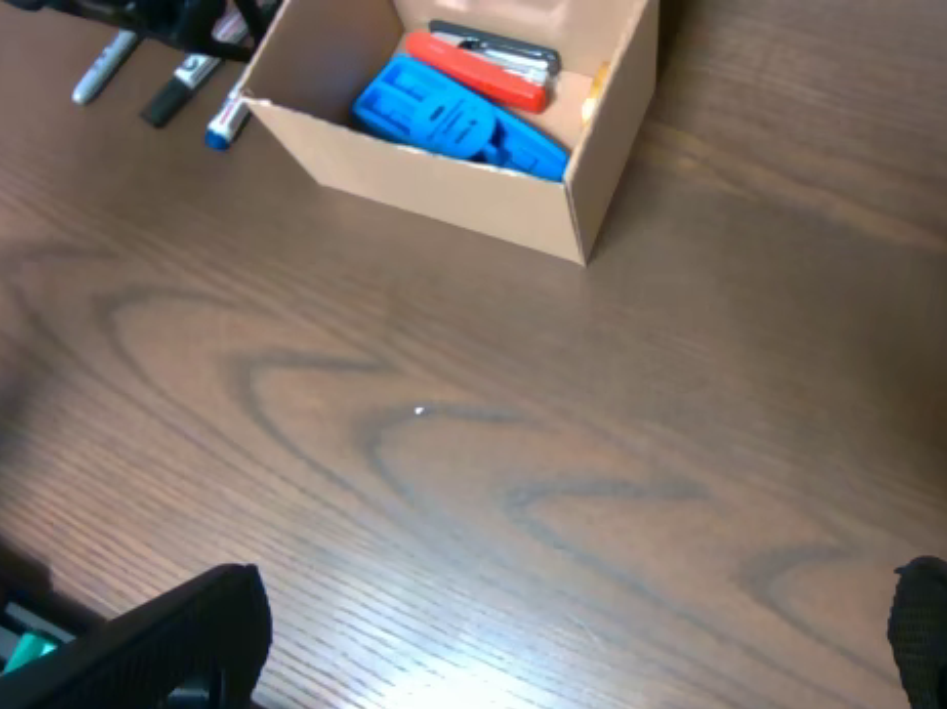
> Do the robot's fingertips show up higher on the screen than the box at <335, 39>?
No.
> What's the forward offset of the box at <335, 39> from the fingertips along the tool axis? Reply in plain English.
For the fingertips to be even with the box at <335, 39>, the arm must advance 15.0 inches.
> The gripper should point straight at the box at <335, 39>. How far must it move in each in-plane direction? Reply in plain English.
To line the gripper up with the box at <335, 39>, it should move 5.8 inches to the left and 3.3 inches up.
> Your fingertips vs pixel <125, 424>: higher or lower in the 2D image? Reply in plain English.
In the 2D image, the fingertips appear lower than pixel <125, 424>.
